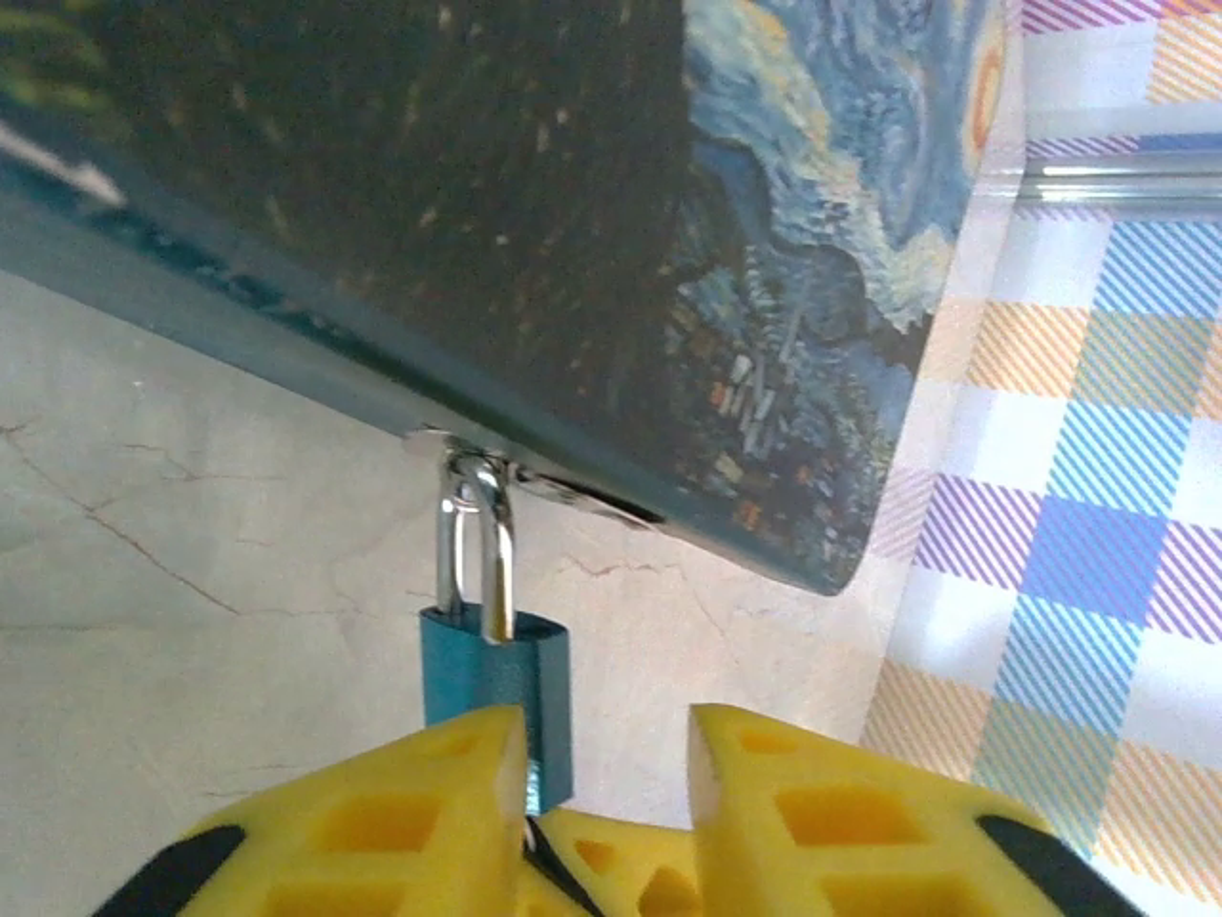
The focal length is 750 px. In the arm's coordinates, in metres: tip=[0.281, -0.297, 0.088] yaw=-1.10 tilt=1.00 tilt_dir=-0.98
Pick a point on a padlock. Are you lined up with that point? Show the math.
Padlock: pixel (489, 654)
Spot straight below the gripper: (541, 715)
Gap right in the image ≈ -0.002 m
Gap up in the image ≈ 0.009 m
Image right, in the arm's axes = (cos(yaw), sin(yaw)) = (cos(-1.10), sin(-1.10)) = (0.454, -0.891)
Image up, in the arm's axes = (-sin(yaw), cos(yaw)) = (0.891, 0.454)
Move = gap right × image right + gap up × image up = -0.002 × (0.454, -0.891) + 0.009 × (0.891, 0.454) = (0.007, 0.006) m
New position = tip + move = (0.281, -0.297) + (0.007, 0.006) = (0.288, -0.291) m
Length of the move = √(0.007² + 0.006²) = 0.009 m
Lined up (within 0.02 m)? 0.009 < 0.02, so yes
